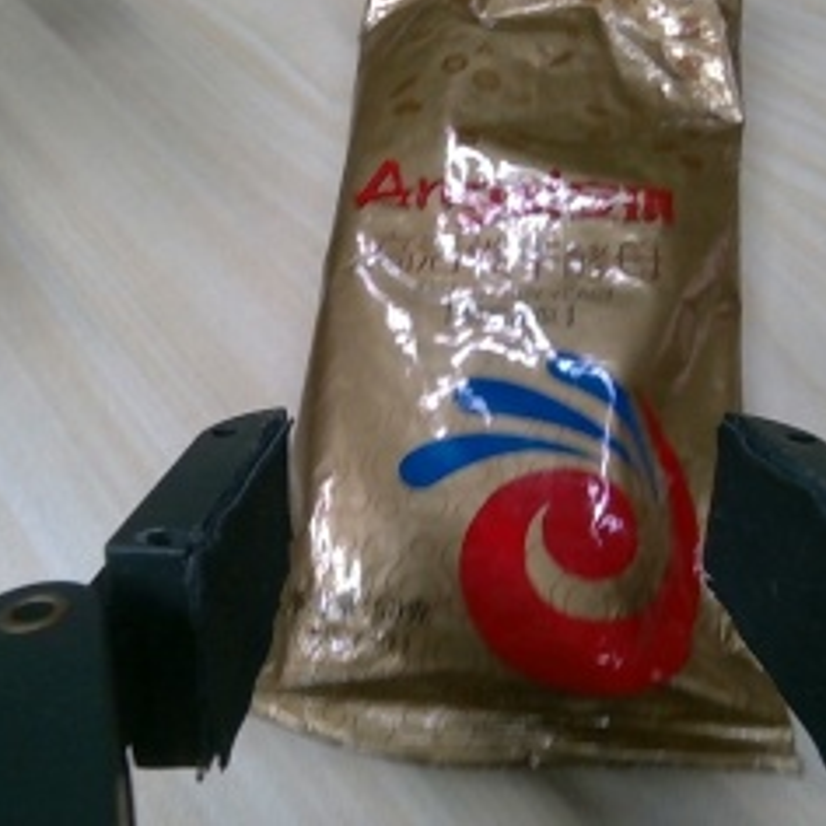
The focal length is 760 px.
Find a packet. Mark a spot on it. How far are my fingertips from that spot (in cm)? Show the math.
Where the fingertips would meet: pixel (486, 450), depth: about 11.2 cm
Packet: pixel (526, 376), depth: about 14.1 cm
Ahead = object depth - fingertip depth = 14.1 - 11.2 = 2.9 cm
Right of the fingertips: about 1.0 cm
Down from the fingertips: about -1.2 cm
Straight-line distance = sqrt(ahead^2 + right^2 + down^2) = sqrt(2.9^2 + 1.0^2 + (-1.2)^2) = 3.3 cm
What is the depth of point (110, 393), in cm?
17.4
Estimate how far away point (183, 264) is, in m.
0.19
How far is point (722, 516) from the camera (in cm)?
9.4
